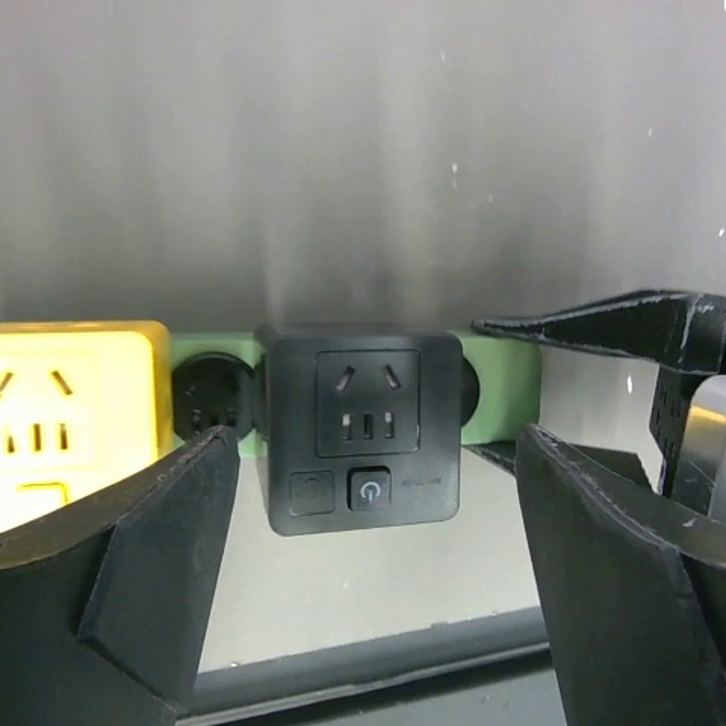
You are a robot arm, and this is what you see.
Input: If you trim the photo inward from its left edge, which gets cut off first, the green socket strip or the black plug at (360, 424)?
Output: The black plug
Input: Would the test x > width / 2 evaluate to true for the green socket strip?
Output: Yes
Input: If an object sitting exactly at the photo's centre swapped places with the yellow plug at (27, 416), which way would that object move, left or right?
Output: Left
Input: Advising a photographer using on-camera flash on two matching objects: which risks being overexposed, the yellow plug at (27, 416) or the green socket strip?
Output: The yellow plug
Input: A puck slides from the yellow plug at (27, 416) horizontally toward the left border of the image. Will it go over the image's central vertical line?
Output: No
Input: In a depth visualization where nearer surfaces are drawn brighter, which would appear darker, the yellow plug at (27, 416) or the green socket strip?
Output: The green socket strip
